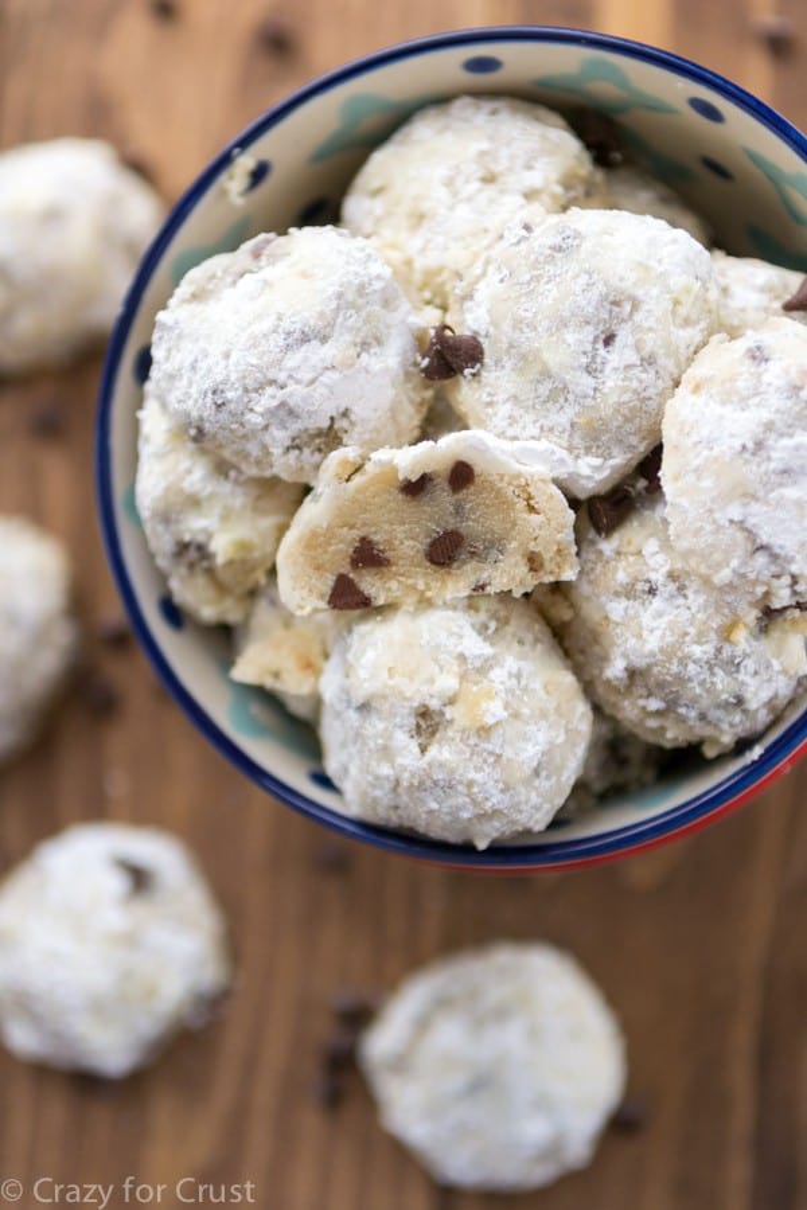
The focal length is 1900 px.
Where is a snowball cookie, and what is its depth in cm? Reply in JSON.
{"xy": [425, 526], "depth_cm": 25.4}
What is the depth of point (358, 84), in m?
0.279
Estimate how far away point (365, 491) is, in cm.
25.2
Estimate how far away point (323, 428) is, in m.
0.256
